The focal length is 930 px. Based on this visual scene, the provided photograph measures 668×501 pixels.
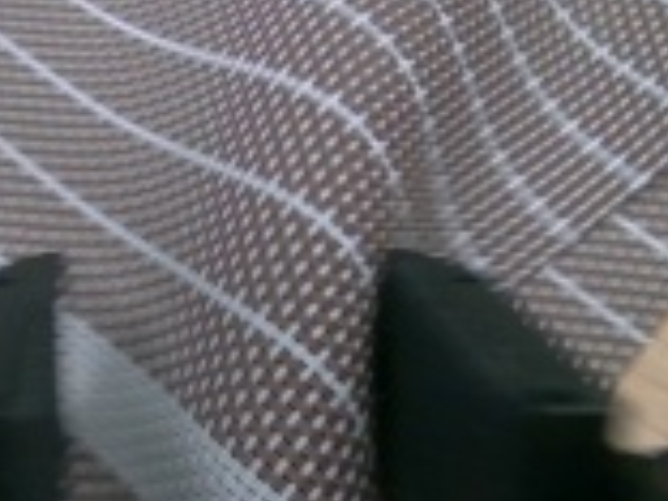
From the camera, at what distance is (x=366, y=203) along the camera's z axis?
0.100 meters

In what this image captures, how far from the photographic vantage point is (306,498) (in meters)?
0.089

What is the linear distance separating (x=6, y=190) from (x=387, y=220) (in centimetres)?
4.9

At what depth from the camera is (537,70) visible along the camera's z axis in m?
0.142

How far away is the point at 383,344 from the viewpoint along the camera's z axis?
0.097m

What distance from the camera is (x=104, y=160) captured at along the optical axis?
0.119 m

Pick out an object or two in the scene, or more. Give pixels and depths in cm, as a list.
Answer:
- mat (224,246): 10.0 cm

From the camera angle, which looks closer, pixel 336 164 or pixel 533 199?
pixel 336 164

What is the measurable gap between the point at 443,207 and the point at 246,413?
0.042m

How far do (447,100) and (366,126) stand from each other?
0.022 meters

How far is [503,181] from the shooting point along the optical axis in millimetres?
130

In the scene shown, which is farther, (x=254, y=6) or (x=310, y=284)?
(x=254, y=6)

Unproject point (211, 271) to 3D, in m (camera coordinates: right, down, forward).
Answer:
(-0.013, 0.002, 0.100)

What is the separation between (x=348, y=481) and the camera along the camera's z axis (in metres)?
0.090

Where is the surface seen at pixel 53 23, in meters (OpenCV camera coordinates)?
(-0.042, -0.034, 0.136)

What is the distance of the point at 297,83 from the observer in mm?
109
